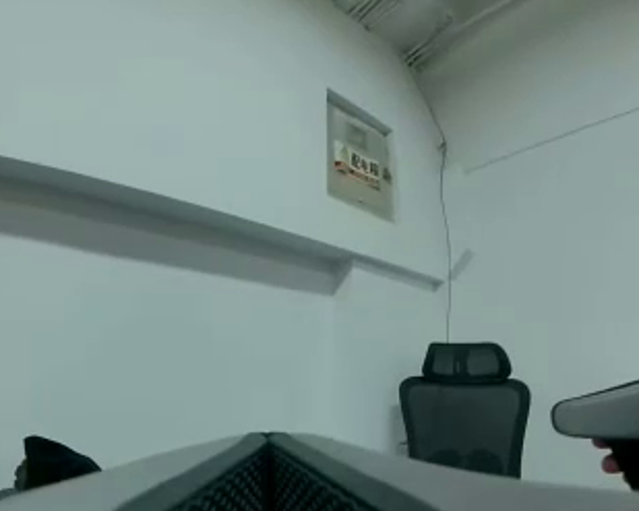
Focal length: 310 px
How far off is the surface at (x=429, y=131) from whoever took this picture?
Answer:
about 1.92m
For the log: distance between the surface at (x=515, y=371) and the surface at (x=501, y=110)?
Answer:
about 1.37m
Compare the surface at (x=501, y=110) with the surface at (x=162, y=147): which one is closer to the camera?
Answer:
the surface at (x=162, y=147)
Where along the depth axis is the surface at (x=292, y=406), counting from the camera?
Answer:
about 1.07m
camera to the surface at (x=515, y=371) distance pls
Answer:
about 1.32m
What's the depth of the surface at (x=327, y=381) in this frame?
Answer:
about 1.20m
